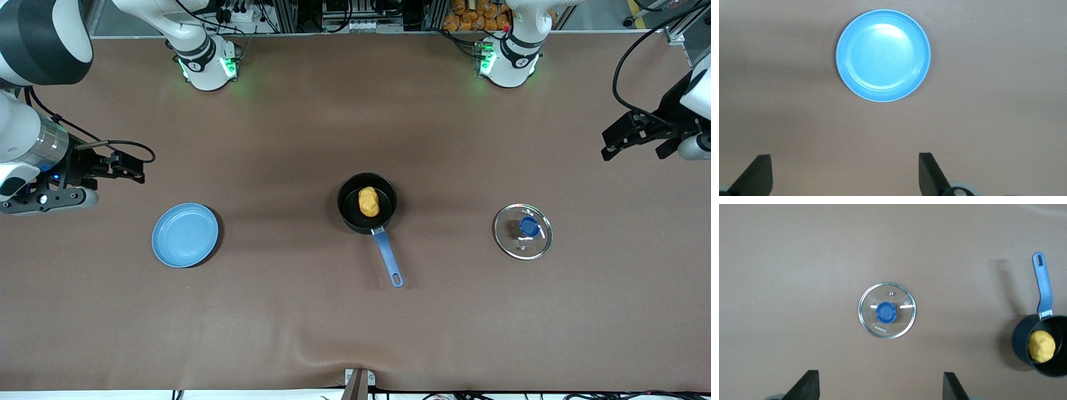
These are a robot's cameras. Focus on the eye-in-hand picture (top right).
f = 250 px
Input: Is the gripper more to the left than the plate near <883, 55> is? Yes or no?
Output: Yes.
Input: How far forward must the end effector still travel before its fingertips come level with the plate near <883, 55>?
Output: 37.9 centimeters.
